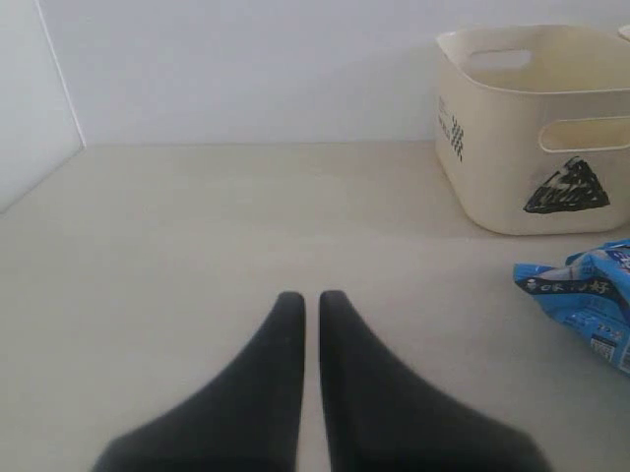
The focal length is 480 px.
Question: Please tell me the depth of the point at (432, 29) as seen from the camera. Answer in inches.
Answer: That's 22.8 in.

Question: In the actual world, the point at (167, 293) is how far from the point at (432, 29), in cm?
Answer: They're about 42.5 cm apart.

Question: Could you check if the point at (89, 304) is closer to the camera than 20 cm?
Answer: Nope

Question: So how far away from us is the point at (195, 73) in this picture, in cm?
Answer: Somewhere near 63.6 cm.

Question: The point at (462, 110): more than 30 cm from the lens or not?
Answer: Yep

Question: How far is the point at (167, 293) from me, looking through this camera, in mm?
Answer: About 413 mm from the camera.

